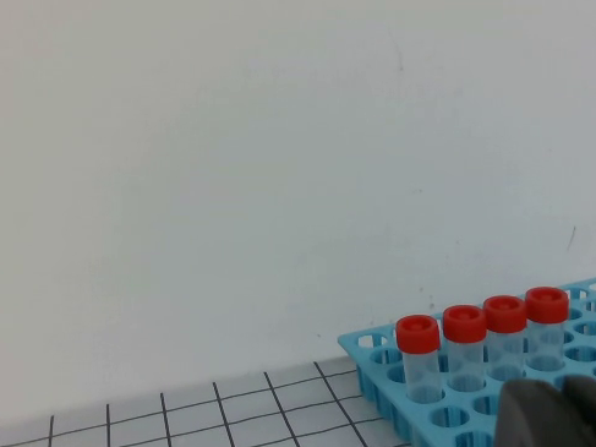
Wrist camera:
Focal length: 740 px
> Tell me how far into the scene the spot at <118, 418> sits, measured from the camera. Give it in cm. Roughly is fine. Answer in a sentence.
The estimated depth of the spot at <118, 418> from the camera is 61 cm.
> What is the depth value of the spot at <286, 124>? Give it in cm. Roughly is fine. Answer in a sentence.
The camera depth at the spot at <286, 124> is 62 cm.
> What's the depth of the spot at <344, 158> in this frame? Give it in cm. Roughly is fine. Answer in a sentence.
Measured from the camera, the spot at <344, 158> is 64 cm away.
> Work out how far the spot at <180, 213> is from the camera's viewpoint. Give it in cm. Roughly is fine. Answer in a sentence.
The image puts the spot at <180, 213> at a depth of 61 cm.
> What's the distance between the spot at <180, 213> and the spot at <286, 124>? Give it in cm. Roughly is fine. Answer in a sentence.
Going straight from the spot at <180, 213> to the spot at <286, 124> covers 12 cm.
> Are the camera and the spot at <186, 78> more than 41 cm apart?
yes
> I want to know how far the spot at <52, 249> is from the camera. Give it in cm. Roughly is fine. Answer in a sentence.
The distance from the camera to the spot at <52, 249> is 59 cm.
